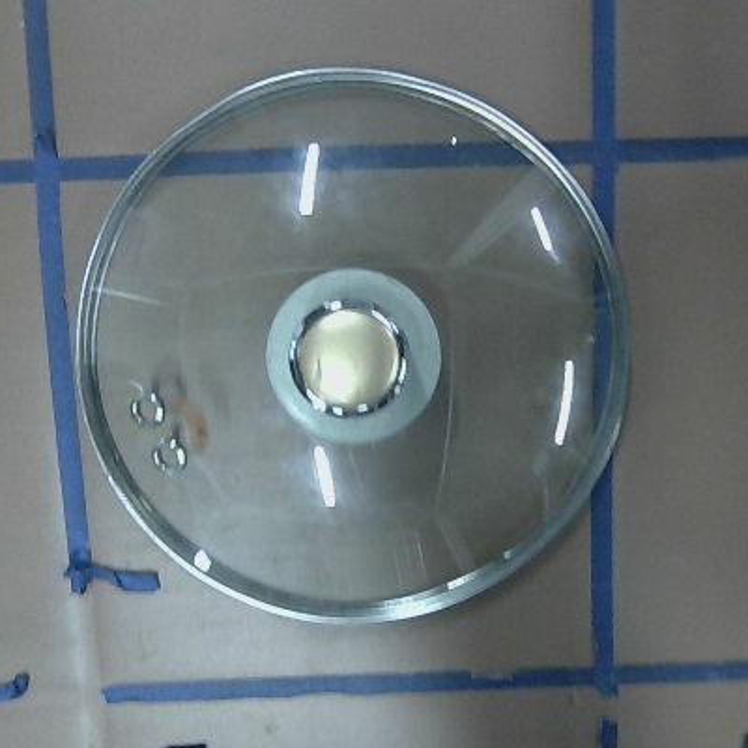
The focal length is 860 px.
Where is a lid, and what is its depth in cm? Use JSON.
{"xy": [352, 341], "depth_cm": 32.1}
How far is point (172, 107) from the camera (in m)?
0.37
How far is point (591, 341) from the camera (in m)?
0.38
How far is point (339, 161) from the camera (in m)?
0.37
